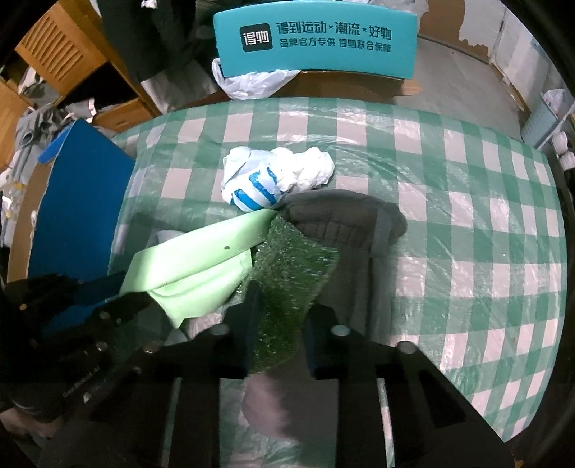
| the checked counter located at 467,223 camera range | 16.0 cm |
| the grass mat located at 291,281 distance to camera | 11.0 cm |
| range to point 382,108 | 18.5 cm |
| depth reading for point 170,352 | 6.6 cm |
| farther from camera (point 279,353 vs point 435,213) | point 435,213 |
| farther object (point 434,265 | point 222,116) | point 222,116 |
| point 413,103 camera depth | 61.3 cm |
